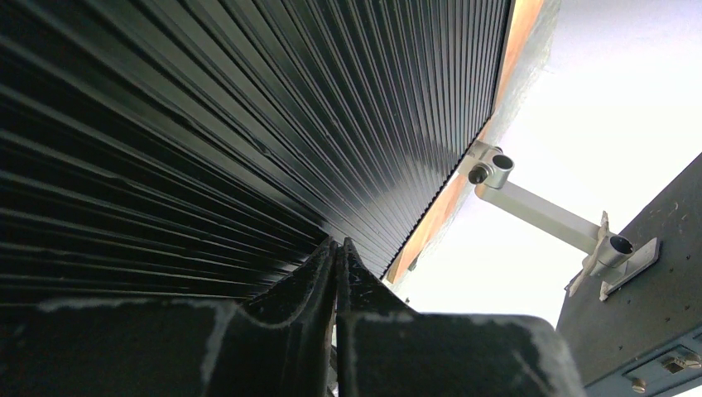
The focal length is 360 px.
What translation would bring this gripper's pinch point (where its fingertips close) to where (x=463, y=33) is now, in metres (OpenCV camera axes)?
(0.057, -0.092, 0.010)

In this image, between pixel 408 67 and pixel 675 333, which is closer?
pixel 408 67

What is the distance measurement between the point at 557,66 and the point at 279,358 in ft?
3.275

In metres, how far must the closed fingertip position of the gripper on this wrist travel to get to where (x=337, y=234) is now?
0.009

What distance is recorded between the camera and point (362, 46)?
102 mm

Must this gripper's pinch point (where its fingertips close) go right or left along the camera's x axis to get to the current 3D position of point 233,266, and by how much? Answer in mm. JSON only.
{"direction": "left", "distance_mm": 29}

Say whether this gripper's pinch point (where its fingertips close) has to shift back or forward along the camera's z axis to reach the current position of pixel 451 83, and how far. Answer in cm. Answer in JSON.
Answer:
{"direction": "forward", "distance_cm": 3.1}

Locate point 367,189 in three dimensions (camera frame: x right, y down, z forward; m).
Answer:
(0.008, -0.005, 0.161)

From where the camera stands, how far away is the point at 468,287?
3.139 ft

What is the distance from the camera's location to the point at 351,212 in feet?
0.520

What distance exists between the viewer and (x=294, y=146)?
101 mm

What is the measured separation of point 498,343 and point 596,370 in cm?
49.3

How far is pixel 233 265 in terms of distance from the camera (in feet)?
0.353

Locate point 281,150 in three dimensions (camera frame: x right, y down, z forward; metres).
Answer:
(-0.019, -0.014, 0.098)

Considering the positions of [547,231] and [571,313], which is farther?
[571,313]

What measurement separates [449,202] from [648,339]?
0.342m

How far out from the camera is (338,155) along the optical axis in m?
0.124

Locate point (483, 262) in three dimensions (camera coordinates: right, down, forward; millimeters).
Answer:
(352, 164, 943)

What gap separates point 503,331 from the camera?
0.108 ft

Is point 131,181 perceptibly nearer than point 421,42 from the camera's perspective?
Yes

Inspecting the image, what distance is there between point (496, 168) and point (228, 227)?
0.446 m

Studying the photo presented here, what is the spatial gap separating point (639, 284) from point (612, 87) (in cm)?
56.1

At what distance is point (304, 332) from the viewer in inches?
2.57

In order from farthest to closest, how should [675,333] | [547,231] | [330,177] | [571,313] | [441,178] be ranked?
1. [571,313]
2. [547,231]
3. [675,333]
4. [441,178]
5. [330,177]

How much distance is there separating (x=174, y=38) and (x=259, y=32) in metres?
0.018

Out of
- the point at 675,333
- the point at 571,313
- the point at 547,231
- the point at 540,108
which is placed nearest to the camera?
the point at 675,333

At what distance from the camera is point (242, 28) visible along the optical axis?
67mm
